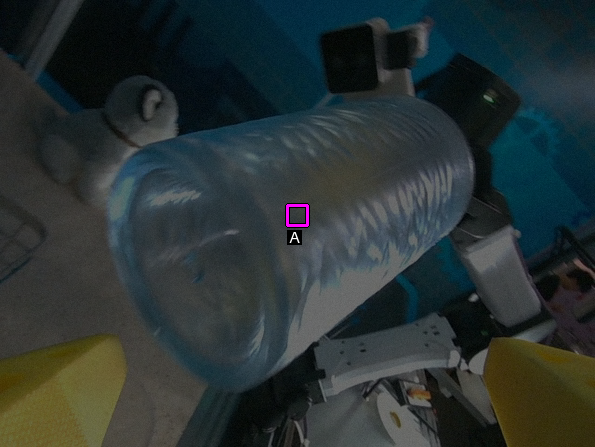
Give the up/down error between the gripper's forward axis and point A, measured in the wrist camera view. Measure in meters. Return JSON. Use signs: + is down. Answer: {"down_m": -0.03}
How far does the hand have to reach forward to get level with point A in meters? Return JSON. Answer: {"value_m": 0.01}
